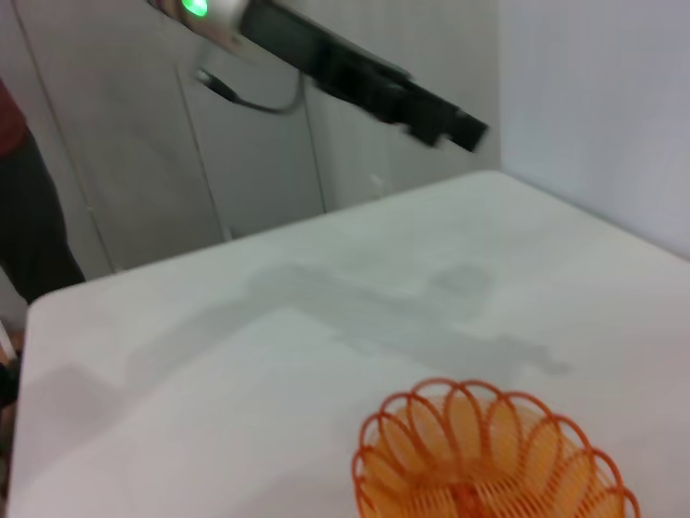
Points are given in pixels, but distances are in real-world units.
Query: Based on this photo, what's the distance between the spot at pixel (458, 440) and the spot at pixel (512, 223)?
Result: 37.9cm
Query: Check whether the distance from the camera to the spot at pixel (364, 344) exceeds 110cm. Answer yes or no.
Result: No
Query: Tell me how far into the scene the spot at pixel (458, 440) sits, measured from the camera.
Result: 41.8cm
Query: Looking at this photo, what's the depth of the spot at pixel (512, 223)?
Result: 74.4cm
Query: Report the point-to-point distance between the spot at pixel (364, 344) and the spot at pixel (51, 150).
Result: 159.9cm
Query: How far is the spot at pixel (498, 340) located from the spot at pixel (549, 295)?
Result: 8.5cm
